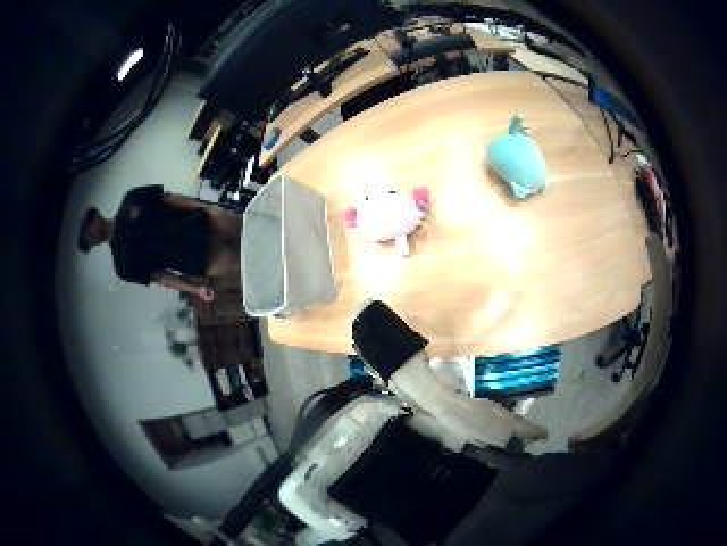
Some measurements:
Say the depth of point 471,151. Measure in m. 0.289
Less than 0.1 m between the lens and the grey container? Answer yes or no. No.
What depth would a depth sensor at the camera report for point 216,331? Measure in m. 1.595
